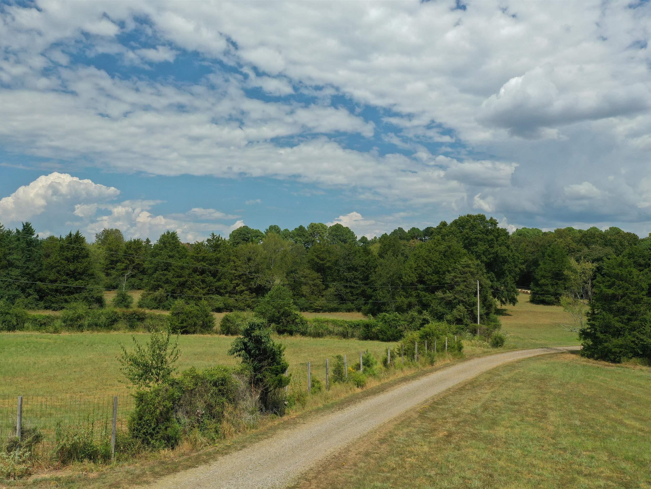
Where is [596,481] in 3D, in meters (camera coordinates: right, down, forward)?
(5.79, 5.08, 9.58)

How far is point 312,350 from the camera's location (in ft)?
149

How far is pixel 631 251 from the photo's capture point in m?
78.7

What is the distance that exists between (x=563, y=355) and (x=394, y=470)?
38420mm

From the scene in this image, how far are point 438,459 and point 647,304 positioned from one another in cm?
3600

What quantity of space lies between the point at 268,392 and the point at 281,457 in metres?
4.19

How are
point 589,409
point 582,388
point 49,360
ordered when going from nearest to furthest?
1. point 589,409
2. point 582,388
3. point 49,360

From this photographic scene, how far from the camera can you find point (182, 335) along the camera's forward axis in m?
58.7

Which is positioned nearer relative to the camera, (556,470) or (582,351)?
(556,470)

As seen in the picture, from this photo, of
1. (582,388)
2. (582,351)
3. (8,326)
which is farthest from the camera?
(8,326)

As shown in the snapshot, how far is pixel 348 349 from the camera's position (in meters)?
45.1

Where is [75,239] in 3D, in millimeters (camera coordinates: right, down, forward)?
(-44087, -866, 76630)

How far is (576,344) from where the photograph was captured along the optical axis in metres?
55.9

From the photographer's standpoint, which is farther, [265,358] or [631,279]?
[631,279]

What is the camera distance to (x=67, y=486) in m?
8.49

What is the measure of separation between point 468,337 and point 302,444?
43.1m

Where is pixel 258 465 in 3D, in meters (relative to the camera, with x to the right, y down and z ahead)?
(-1.51, 5.00, 9.96)

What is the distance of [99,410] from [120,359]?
19.0 feet

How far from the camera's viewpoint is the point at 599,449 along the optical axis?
39.4 feet

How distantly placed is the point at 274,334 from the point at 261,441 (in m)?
47.8

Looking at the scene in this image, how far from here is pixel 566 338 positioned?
62021mm

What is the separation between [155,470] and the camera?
951cm

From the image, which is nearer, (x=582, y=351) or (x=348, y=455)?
(x=348, y=455)
